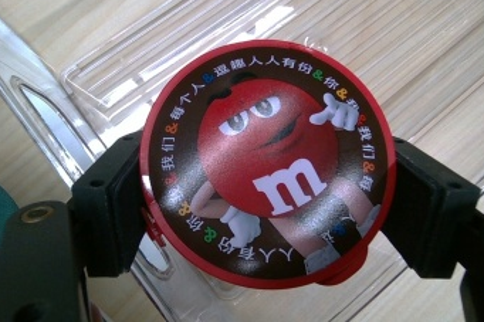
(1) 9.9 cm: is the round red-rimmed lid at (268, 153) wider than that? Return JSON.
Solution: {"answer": false}
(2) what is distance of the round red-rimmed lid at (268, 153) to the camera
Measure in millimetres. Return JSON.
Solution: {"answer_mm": 83}
